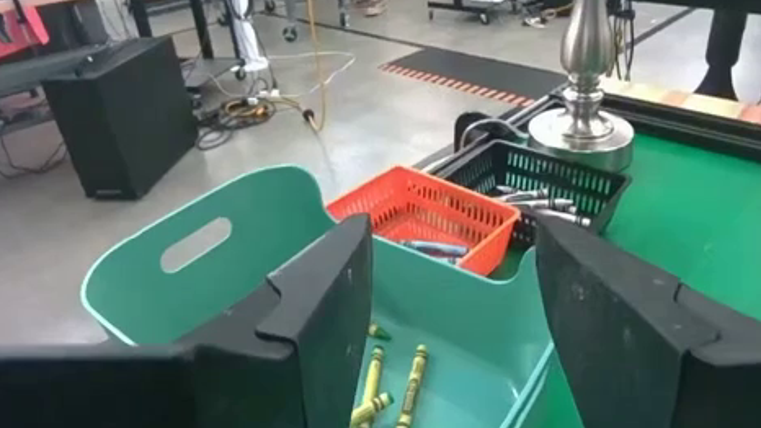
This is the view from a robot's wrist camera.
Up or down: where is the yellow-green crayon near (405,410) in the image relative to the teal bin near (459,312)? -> down
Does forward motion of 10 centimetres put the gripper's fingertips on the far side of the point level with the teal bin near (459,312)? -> nope
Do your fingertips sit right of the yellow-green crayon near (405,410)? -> yep
